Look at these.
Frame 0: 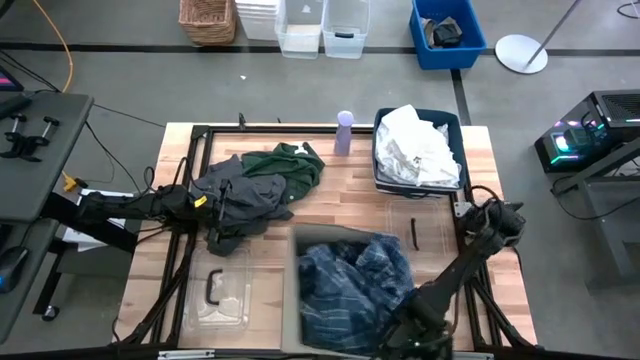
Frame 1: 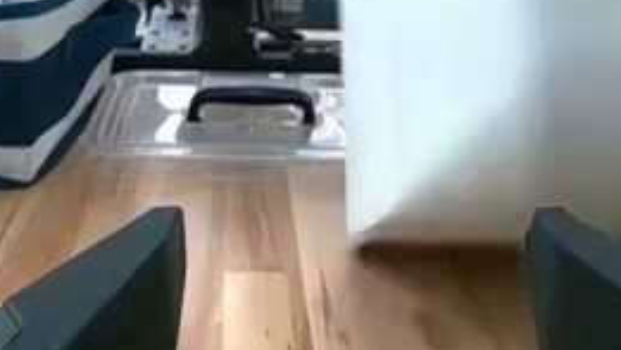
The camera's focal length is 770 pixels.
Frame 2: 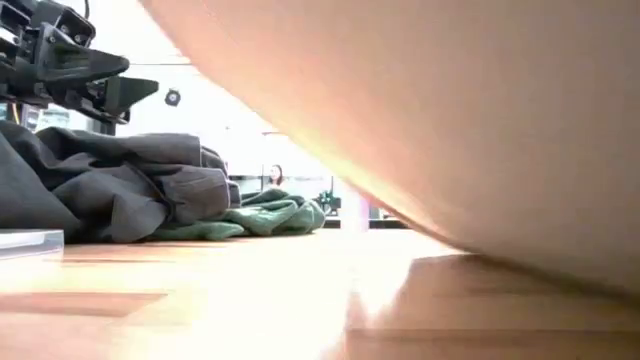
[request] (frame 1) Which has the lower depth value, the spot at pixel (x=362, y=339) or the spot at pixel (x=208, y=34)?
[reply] The spot at pixel (x=362, y=339).
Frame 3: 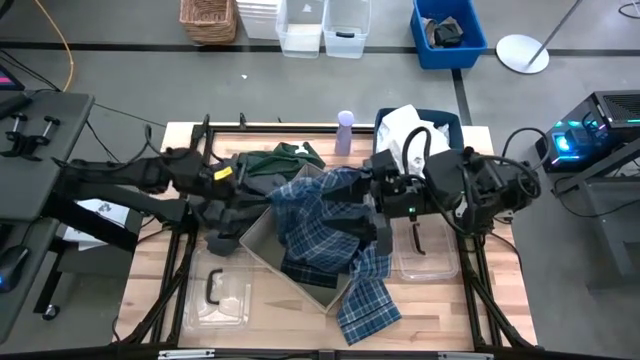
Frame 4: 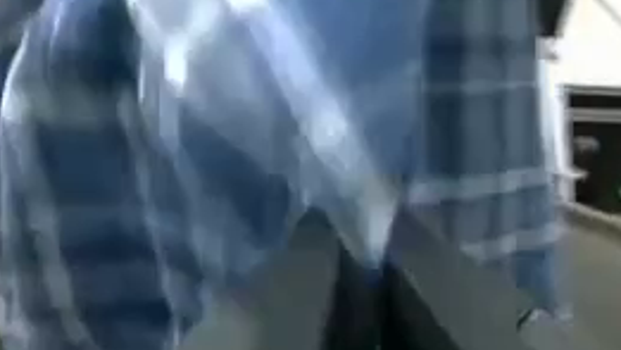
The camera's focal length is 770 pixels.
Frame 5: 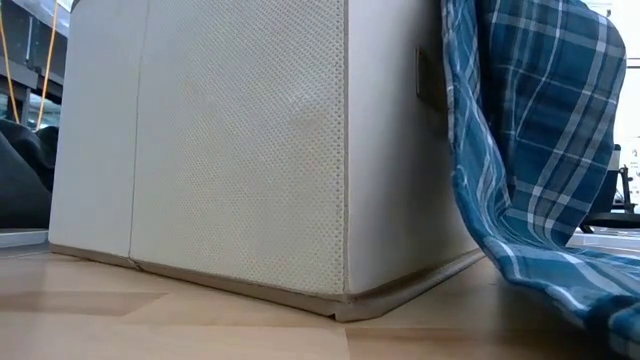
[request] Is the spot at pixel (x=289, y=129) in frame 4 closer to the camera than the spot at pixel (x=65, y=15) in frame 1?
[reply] Yes.
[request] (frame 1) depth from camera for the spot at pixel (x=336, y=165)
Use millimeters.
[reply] 573 mm.
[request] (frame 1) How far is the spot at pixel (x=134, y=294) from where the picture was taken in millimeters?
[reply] 82 mm.
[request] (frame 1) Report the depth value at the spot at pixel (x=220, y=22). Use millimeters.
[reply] 729 mm.
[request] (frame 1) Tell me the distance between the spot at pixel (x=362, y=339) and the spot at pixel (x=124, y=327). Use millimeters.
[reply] 317 mm.
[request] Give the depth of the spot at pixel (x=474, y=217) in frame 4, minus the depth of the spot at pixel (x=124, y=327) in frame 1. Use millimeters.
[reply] 55 mm.
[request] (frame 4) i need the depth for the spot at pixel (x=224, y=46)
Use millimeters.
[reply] 113 mm.
